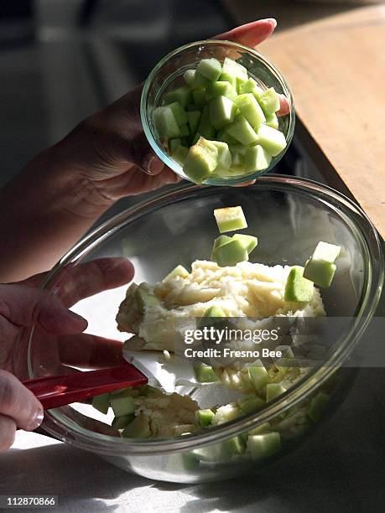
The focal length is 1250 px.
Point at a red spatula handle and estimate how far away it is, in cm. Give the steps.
Location: (83, 385)
Edges: (33, 393), (143, 374)
Size in pixels = sqrt((143 - 33)**2 + (393 - 374)**2) = 112 px
Physical size ~ 7.0 cm
Depth = focal length * physical size / size in pixels = 1250 * 7.0 / 112 = 78.1 cm
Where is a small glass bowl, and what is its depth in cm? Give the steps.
Location: (189, 61)
Edges: (142, 93), (291, 96)
Size in pixels = sqrt((291 - 142)**2 + (96 - 93)**2) = 149 px
Physical size ~ 10.2 cm
Depth = focal length * physical size / size in pixels = 1250 * 10.2 / 149 = 85.6 cm
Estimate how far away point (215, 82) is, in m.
0.811
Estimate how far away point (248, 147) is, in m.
0.800
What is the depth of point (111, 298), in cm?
87.6
